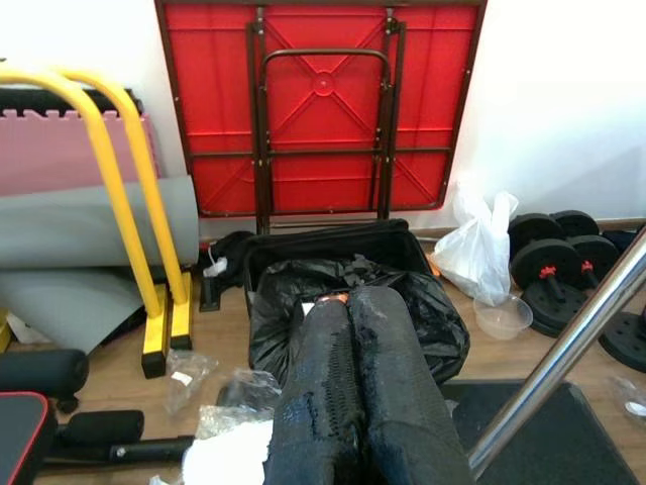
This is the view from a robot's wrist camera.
the surface at (98,74) or the surface at (429,455) nearer camera: the surface at (429,455)
farther of the surface at (33,406) and the surface at (383,182): the surface at (383,182)
3D distance between the surface at (33,406) and the surface at (98,74): 0.70 meters
the surface at (466,198) range from camera: 1.41 meters
distance from the surface at (383,182) to the surface at (429,455): 1.27 meters
